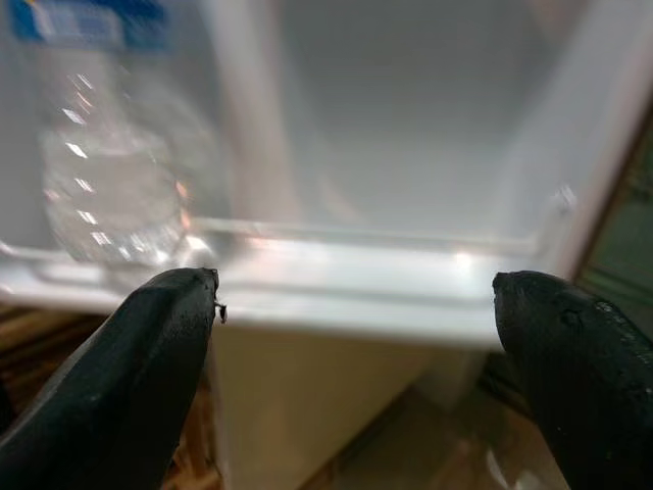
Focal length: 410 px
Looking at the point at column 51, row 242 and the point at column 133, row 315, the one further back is the point at column 51, row 242.
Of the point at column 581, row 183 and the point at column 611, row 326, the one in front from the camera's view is the point at column 611, row 326.
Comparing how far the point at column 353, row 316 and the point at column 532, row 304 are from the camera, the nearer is the point at column 532, row 304.
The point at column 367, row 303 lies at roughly 0.202 m from the camera.
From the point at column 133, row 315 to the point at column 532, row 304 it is 0.075 m.
